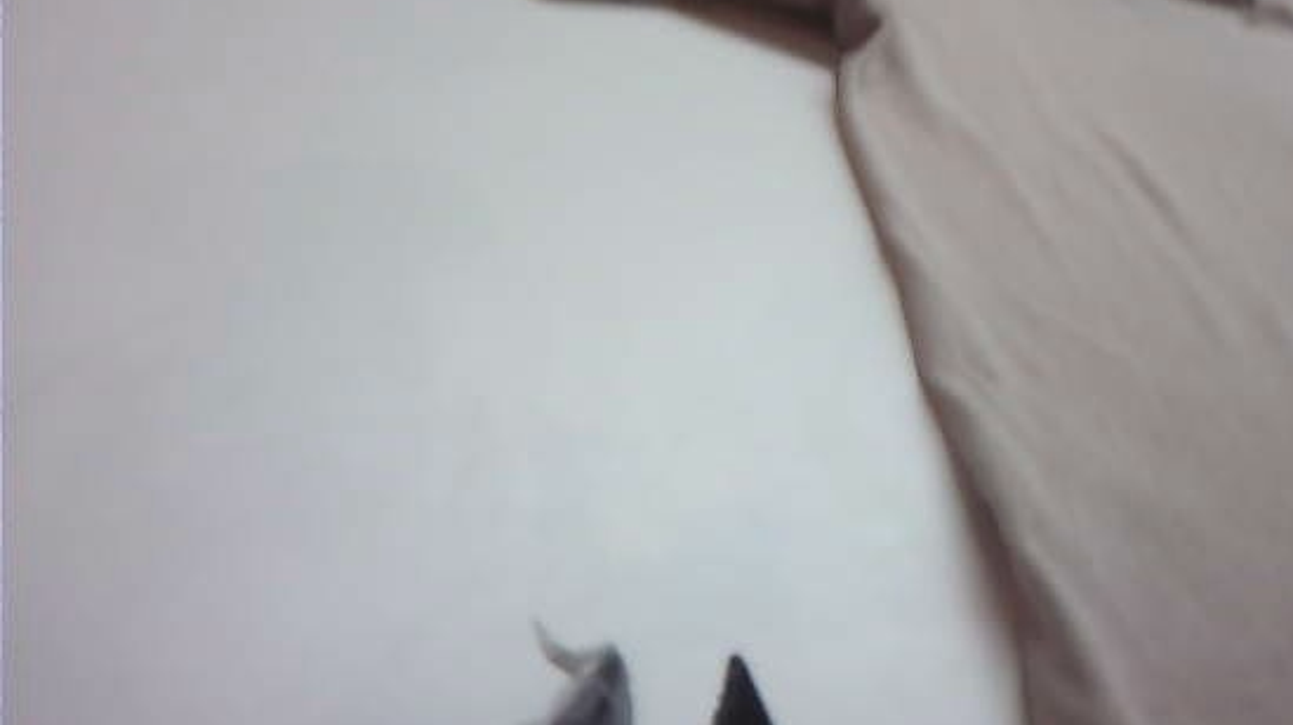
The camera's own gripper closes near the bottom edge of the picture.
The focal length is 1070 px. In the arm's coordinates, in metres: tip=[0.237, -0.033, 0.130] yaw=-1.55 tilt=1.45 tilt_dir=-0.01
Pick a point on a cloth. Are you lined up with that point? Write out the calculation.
Cloth: at (1190, 222)
Going straight down, the gripper lands: below the image
Gap right in the image ~ 0.221 m
Gap up in the image ~ 0.320 m
Image right, in the arm's axes = (cos(yaw), sin(yaw)) = (cos(-1.55), sin(-1.55)) = (0.021, -1.000)
Image up, in the arm's axes = (-sin(yaw), cos(yaw)) = (1.000, 0.021)
Move = gap right * image right + gap up * image up = 0.221 * (0.021, -1.000) + 0.320 * (1.000, 0.021) = (0.325, -0.214) m
New position = tip + move = (0.237, -0.033) + (0.325, -0.214) = (0.562, -0.247) m
Length of the move = sqrt(0.325**2 + (-0.214)**2) = 0.389 m
Lined up (within 0.02 m)? 0.389 >= 0.02, so no
